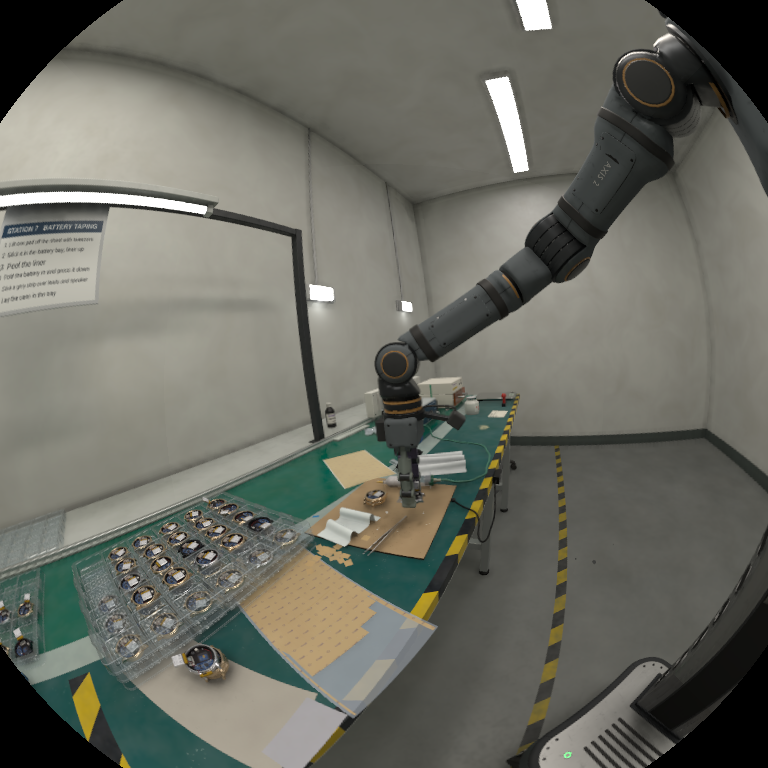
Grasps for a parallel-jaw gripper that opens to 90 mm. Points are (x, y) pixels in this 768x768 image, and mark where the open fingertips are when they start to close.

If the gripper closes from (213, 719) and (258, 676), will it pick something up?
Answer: No

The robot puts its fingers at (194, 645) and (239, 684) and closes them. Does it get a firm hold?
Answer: Yes

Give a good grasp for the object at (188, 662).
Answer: [[186, 686], [230, 651]]

